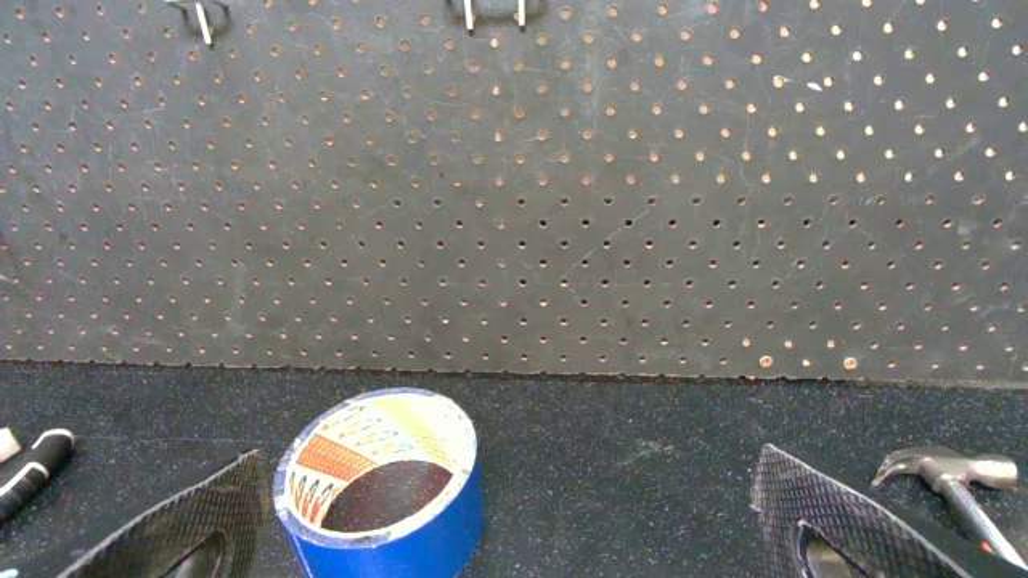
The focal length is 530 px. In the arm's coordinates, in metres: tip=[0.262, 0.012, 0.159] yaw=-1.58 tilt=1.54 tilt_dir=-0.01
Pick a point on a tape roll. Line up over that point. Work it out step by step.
Tape roll: at (376, 490)
Where the gripper would land: below the picture
Gap right in the picture ≈ -0.082 m
Gap up in the picture ≈ 0.120 m
Picture right, in the arm's axes = (cos(yaw), sin(yaw)) = (cos(-1.58), sin(-1.58)) = (-0.009, -1.000)
Picture up, in the arm's axes = (-sin(yaw), cos(yaw)) = (1.000, -0.009)
Move = gap right × picture right + gap up × picture up = -0.082 × (-0.009, -1.000) + 0.120 × (1.000, -0.009) = (0.121, 0.081) m
Target = tip + move = (0.262, 0.012) + (0.121, 0.081) = (0.383, 0.093) m
Distance to move = √(0.121² + 0.081²) = 0.146 m
Lined up before moving (within 0.02 m)? 0.146 ≥ 0.02, so no
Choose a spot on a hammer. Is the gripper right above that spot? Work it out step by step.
Hammer: at (948, 471)
Where the gripper would land: below the picture
Gap right in the picture ≈ 0.211 m
Gap up in the picture ≈ 0.116 m
Picture right, in the arm's axes = (cos(yaw), sin(yaw)) = (cos(-1.58), sin(-1.58)) = (-0.009, -1.000)
Picture up, in the arm's axes = (-sin(yaw), cos(yaw)) = (1.000, -0.009)
Move = gap right × picture right + gap up × picture up = 0.211 × (-0.009, -1.000) + 0.116 × (1.000, -0.009) = (0.114, -0.212) m
Target = tip + move = (0.262, 0.012) + (0.114, -0.212) = (0.376, -0.200) m
Distance to move = √(0.114² + (-0.212)²) = 0.241 m
Lined up (within 0.02 m)? 0.241 ≥ 0.02, so no
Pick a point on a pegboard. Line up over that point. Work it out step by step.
Pegboard: at (691, 187)
Where the gripper would land: below the picture
Gap right in the picture ≈ 0.098 m
Gap up in the picture ≈ 0.226 m
Picture right, in the arm's axes = (cos(yaw), sin(yaw)) = (cos(-1.58), sin(-1.58)) = (-0.009, -1.000)
Picture up, in the arm's axes = (-sin(yaw), cos(yaw)) = (1.000, -0.009)
Move = gap right × picture right + gap up × picture up = 0.098 × (-0.009, -1.000) + 0.226 × (1.000, -0.009) = (0.225, -0.100) m
Target = tip + move = (0.262, 0.012) + (0.225, -0.100) = (0.487, -0.088) m
Distance to move = √(0.225² + (-0.100)²) = 0.246 m
Lined up before moving (within 0.02 m)? 0.246 ≥ 0.02, so no
